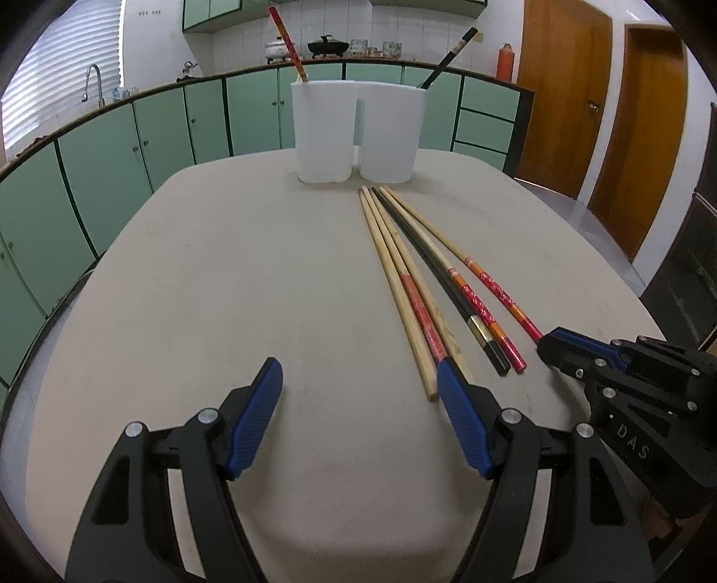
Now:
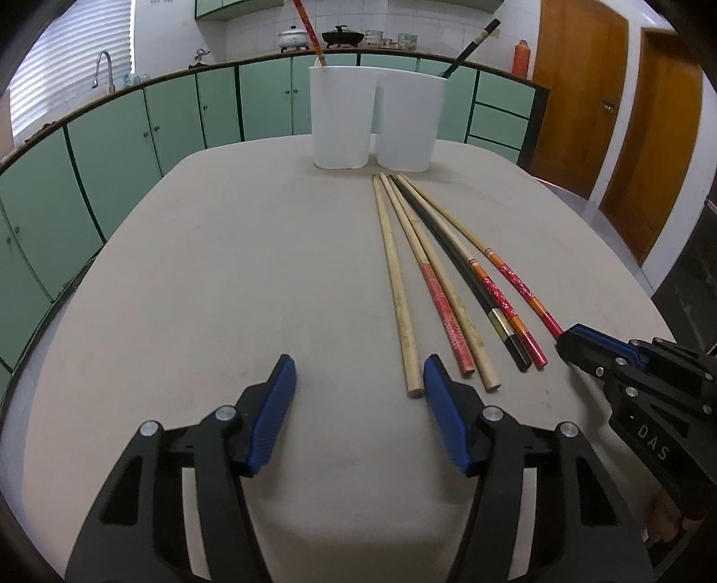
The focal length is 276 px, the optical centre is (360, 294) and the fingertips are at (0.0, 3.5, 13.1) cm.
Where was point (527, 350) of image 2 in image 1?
[506, 355]
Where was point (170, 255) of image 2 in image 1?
[163, 271]
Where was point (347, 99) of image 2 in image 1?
[329, 114]
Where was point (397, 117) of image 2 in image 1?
[378, 130]
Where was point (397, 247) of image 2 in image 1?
[381, 258]
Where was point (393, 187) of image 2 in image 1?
[374, 199]
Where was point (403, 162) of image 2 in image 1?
[385, 174]
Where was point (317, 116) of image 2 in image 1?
[301, 131]
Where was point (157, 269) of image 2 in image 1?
[152, 284]
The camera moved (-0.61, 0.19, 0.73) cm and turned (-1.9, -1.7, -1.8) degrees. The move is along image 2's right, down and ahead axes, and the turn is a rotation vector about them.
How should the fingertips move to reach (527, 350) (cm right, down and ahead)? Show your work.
Same point in image 1: (506, 355)
Lens distortion: too large to triangulate
Estimated depth ~ 13.4 cm
Right of the camera ~ 9.5 cm
Down from the camera ~ 3.2 cm
From the fingertips = (right, down, depth) - fingertips = (9.5, 3.2, 13.4) - (0.0, 3.5, 13.1) = (9.5, -0.3, 0.3) cm
Between the fingers? no
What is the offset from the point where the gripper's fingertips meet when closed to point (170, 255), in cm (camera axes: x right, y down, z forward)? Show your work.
Same point in image 1: (163, 271)
Lens distortion: too large to triangulate
Estimated depth ~ 18.0 cm
Right of the camera ~ -15.2 cm
Down from the camera ~ -3.1 cm
From the fingertips = (right, down, depth) - fingertips = (-15.2, -3.1, 18.0) - (0.0, 3.5, 13.1) = (-15.2, -6.6, 4.9) cm
Between the fingers? no
